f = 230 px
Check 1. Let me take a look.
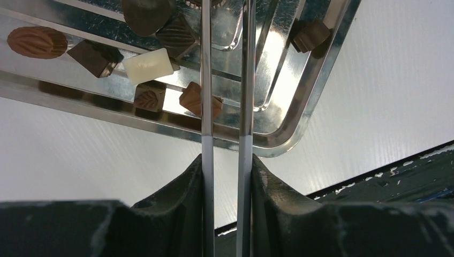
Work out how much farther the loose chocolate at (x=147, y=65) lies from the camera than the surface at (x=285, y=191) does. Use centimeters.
Depth-wise, the loose chocolate at (x=147, y=65) exceeds the surface at (x=285, y=191) by 9.3 cm.
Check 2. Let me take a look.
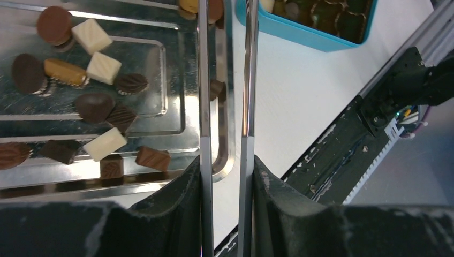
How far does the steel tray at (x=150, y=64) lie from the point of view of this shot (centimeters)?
The camera depth at the steel tray at (x=150, y=64) is 26.7 cm.
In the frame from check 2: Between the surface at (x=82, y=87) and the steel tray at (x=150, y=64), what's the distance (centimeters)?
A straight line from the surface at (x=82, y=87) to the steel tray at (x=150, y=64) would be 7.5 cm long.
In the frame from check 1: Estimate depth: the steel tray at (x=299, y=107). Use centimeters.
Seen from the camera, the steel tray at (x=299, y=107) lies at a depth of 21.6 cm.
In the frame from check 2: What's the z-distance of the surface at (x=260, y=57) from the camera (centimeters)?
The estimated depth of the surface at (x=260, y=57) from the camera is 32.4 cm.
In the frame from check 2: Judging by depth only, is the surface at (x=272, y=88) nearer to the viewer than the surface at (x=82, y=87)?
No.
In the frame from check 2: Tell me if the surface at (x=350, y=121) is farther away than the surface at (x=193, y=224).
Yes.
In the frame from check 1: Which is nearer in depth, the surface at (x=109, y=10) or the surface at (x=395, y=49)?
Of the surface at (x=109, y=10) and the surface at (x=395, y=49), the one in front from the camera's view is the surface at (x=109, y=10).
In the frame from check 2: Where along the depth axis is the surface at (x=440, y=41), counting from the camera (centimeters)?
Relative to the camera, the surface at (x=440, y=41) sits at a depth of 49.2 cm.
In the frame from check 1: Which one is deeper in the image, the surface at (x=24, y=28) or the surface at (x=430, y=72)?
As for the surface at (x=430, y=72) and the surface at (x=24, y=28), the farther away is the surface at (x=430, y=72).
